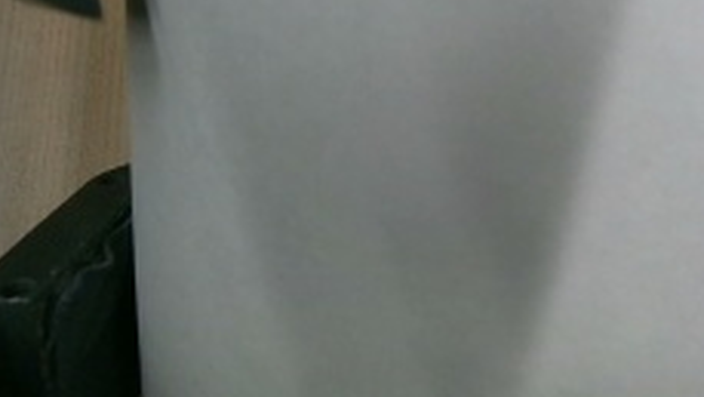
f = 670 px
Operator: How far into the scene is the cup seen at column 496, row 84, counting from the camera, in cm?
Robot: It's 5.0 centimeters away.
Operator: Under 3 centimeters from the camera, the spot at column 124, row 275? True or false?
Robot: False
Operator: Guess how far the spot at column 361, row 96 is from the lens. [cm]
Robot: Close to 5.2 centimeters.
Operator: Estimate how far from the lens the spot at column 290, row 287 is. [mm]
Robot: 59 millimeters or so.
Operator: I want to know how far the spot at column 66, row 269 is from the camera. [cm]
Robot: I'd estimate 6.8 centimeters.
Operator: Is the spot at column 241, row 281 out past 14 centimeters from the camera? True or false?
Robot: False
